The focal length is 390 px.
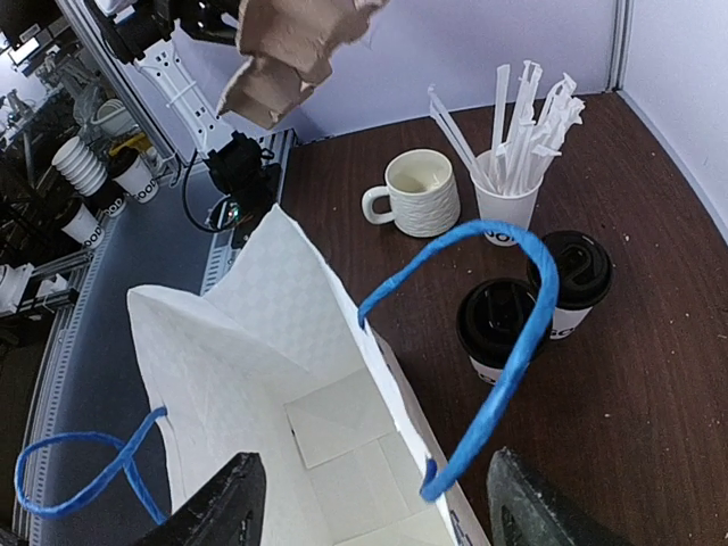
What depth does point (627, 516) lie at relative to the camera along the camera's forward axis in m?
0.28

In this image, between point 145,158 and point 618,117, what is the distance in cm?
102.4

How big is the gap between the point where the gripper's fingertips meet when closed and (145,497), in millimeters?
123

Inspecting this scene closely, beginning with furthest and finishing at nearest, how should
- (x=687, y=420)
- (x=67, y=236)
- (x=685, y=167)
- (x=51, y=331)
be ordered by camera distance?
(x=67, y=236), (x=51, y=331), (x=685, y=167), (x=687, y=420)

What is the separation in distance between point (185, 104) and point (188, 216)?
0.941 ft

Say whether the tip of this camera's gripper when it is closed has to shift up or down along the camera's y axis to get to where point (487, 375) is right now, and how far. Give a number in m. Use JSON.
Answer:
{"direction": "down", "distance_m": 0.054}

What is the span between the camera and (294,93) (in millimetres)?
262

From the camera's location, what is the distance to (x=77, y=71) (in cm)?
77.1

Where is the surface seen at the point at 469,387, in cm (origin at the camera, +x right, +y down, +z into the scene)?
(11.2, 13.2, 41.3)

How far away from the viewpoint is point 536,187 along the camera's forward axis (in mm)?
406

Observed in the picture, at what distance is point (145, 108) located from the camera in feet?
2.25

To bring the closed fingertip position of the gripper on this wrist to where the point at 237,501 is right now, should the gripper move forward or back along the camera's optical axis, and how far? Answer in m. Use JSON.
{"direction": "back", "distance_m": 0.022}

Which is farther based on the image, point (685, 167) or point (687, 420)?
point (685, 167)

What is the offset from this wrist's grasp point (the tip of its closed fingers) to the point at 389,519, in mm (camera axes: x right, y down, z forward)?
(19, 209, 258)

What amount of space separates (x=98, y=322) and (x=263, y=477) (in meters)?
0.73

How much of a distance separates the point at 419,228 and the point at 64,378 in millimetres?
714

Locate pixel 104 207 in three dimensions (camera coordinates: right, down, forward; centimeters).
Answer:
(-63.9, -15.1, 76.9)

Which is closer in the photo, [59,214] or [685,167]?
[685,167]

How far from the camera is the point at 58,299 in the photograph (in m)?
0.67

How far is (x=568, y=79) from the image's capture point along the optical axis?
32.2 centimetres

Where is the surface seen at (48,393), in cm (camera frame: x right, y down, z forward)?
(-64.0, 24.4, 55.6)

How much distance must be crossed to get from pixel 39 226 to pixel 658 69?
366.0 centimetres

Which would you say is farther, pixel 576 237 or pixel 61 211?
pixel 61 211

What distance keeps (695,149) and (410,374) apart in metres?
0.61

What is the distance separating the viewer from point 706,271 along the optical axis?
395 mm

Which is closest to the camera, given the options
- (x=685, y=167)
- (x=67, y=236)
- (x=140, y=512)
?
(x=140, y=512)

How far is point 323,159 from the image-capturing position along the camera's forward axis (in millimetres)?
701
